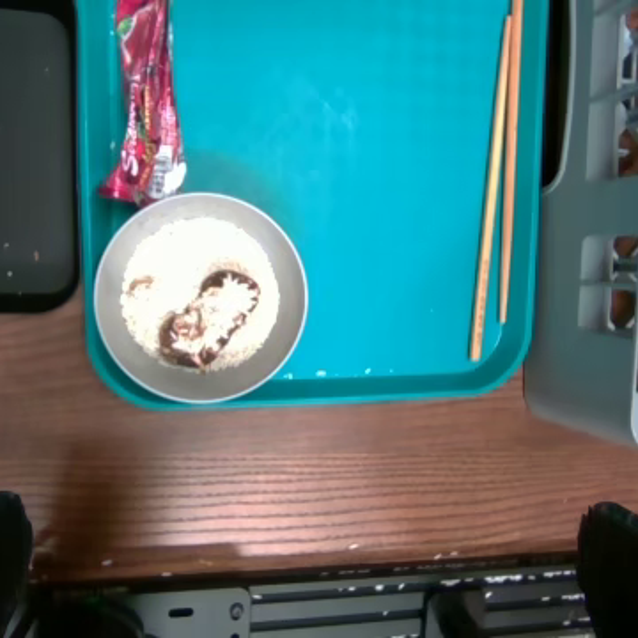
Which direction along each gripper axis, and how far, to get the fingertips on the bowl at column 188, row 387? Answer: 7.0 cm to the left, 11.4 cm down, 21.9 cm forward
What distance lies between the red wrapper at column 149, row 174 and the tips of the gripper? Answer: 26.6 cm
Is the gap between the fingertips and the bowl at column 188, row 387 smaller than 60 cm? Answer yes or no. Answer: Yes
